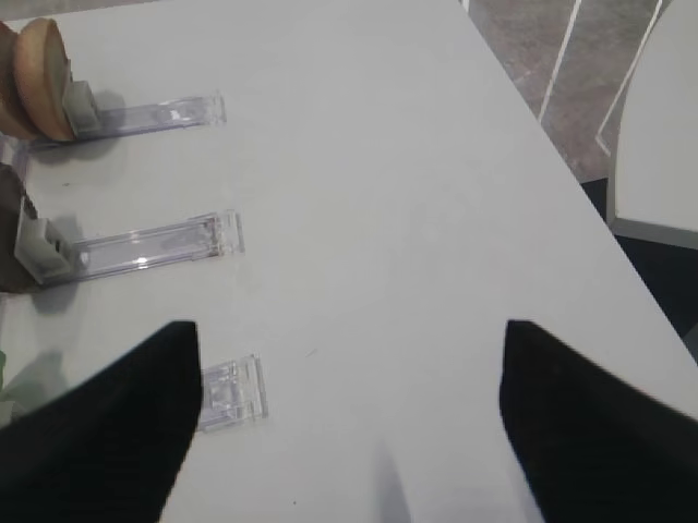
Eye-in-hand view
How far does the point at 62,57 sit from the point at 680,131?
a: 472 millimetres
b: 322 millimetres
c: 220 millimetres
a
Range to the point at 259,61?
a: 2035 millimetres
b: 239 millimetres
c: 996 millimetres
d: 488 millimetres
d
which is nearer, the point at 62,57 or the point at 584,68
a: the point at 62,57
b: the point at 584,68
a
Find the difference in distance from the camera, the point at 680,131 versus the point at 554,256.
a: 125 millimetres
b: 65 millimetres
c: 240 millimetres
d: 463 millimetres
b
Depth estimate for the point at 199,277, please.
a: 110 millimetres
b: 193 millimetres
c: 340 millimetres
c
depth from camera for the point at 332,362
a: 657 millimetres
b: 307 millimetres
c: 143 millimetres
b
